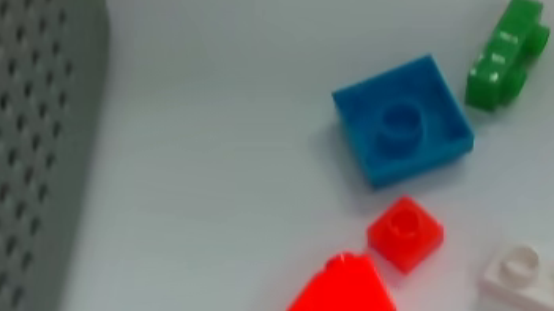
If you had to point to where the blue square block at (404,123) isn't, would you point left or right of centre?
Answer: left
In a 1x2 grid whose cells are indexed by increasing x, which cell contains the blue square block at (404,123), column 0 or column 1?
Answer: column 1
